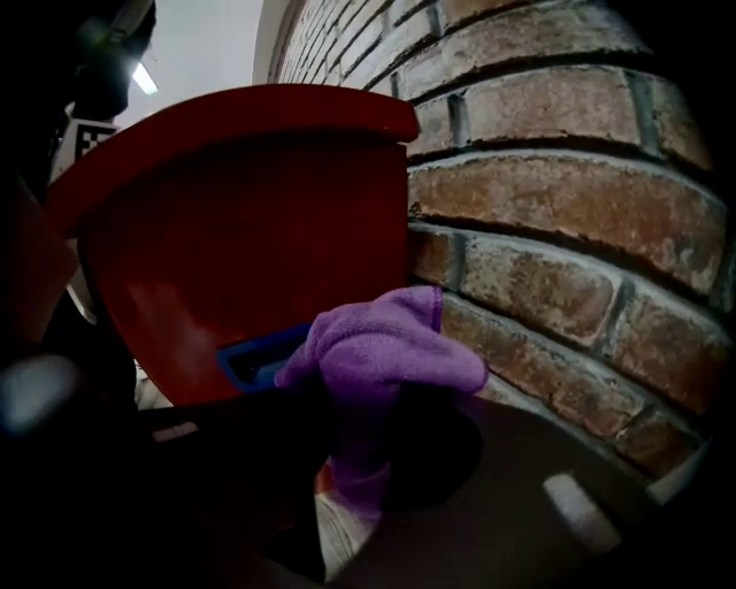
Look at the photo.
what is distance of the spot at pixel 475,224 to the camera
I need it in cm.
About 11.4 centimetres.

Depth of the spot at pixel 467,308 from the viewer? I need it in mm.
About 135 millimetres.

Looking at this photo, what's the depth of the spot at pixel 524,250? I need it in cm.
About 8.7 centimetres.

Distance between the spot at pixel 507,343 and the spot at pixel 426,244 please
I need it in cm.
About 11.0 centimetres.

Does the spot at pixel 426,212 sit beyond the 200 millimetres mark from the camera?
No.

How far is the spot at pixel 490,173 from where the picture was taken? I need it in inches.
About 3.5 inches.

